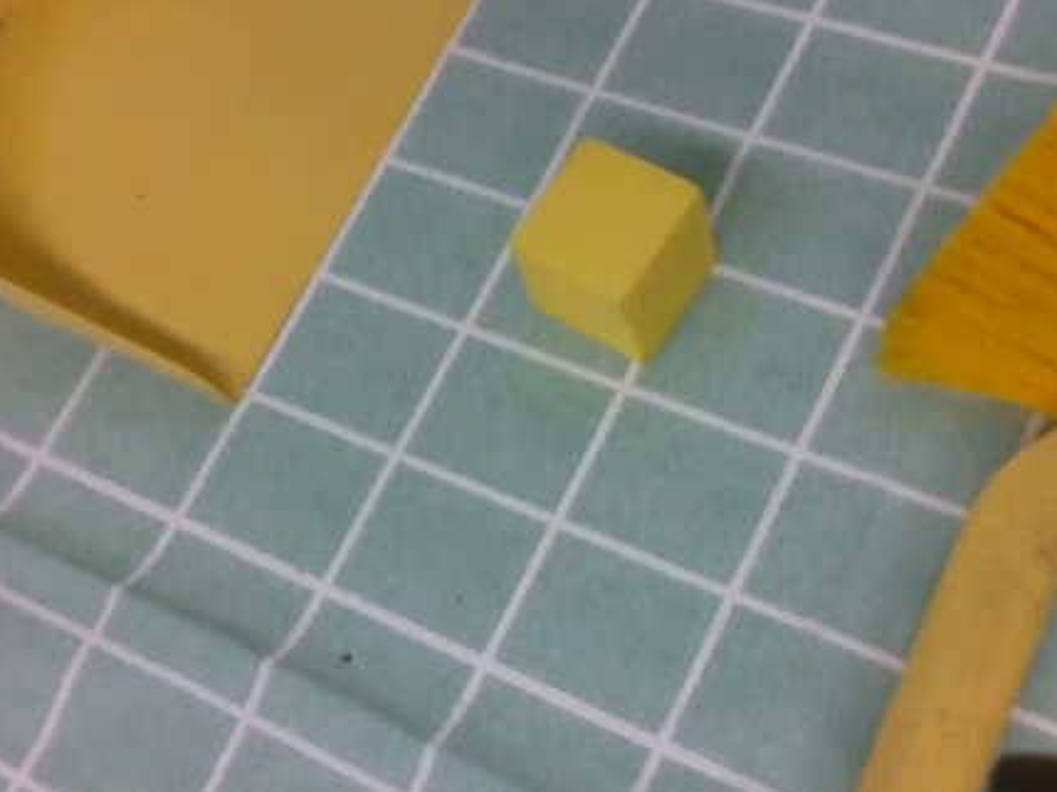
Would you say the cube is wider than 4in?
no
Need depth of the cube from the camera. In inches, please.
13.8
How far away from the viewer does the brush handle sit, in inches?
12.4
